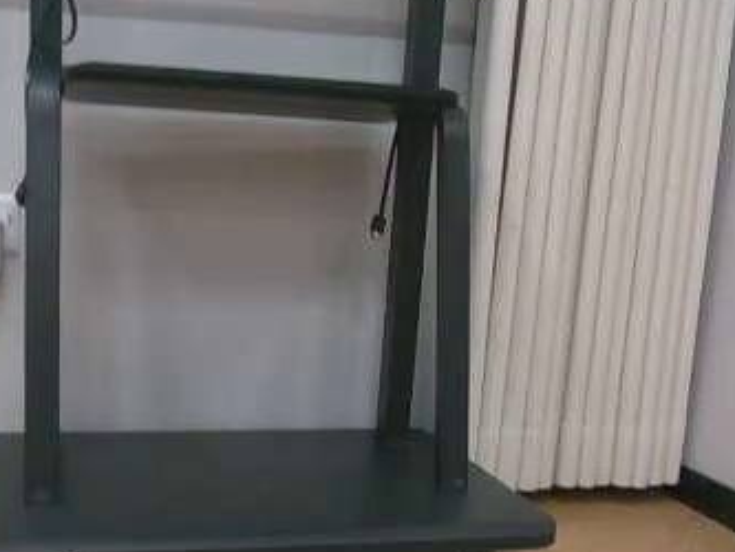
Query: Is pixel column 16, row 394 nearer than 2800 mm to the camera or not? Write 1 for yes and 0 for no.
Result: 1
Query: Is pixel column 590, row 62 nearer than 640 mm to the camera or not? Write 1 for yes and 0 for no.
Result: 0
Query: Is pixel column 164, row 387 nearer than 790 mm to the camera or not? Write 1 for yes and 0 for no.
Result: 0
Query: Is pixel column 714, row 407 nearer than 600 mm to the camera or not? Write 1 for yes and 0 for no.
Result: 0
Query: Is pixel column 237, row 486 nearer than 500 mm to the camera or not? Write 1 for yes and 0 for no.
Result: 0
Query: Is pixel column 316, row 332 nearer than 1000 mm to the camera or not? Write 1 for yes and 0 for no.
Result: 0
